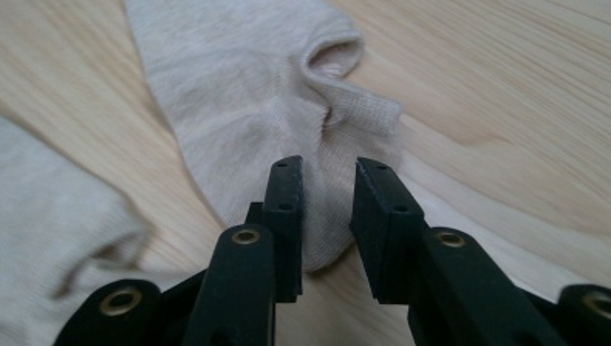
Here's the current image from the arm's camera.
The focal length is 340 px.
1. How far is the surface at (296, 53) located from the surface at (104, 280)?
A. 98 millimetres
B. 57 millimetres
A. 98 millimetres
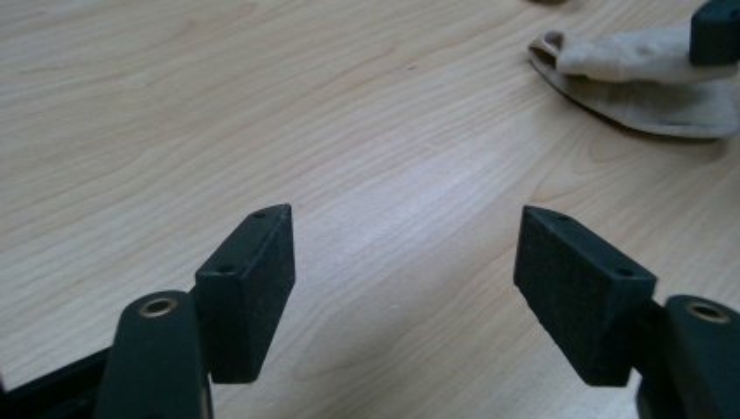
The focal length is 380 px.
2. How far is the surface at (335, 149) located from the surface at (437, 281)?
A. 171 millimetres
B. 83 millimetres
B. 83 millimetres
